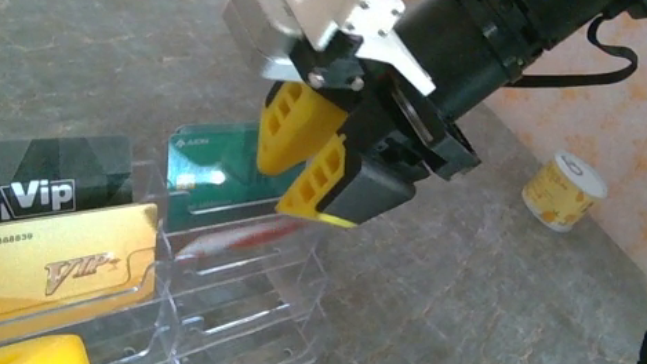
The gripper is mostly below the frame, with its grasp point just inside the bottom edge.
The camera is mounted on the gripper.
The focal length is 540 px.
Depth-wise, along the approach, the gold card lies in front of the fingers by 114 mm.
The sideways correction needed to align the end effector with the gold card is 150 mm to the left.
